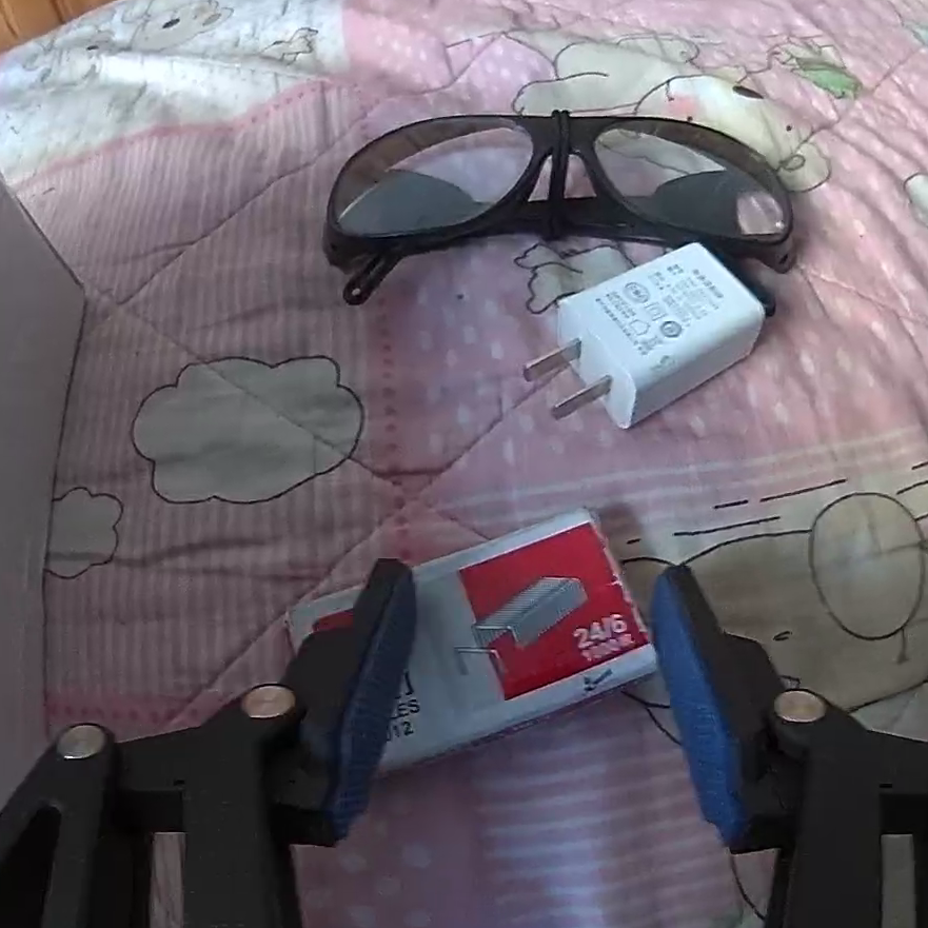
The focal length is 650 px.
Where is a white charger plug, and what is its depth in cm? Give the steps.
Position in the image: (657, 330)
Opposite edges: (606, 280), (677, 397)
Span in the image = √((677 − 606)² + (397 − 280)²) = 137 px
Actual span ≈ 3.2 cm
Distance from the camera = focal length × actual span / span in the image = 650 × 3.2 / 137 = 15.2 cm
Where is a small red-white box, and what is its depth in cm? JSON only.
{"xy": [529, 625], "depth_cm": 11.9}
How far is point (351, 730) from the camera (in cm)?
7.5
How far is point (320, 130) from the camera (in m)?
0.21
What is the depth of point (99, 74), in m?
0.26
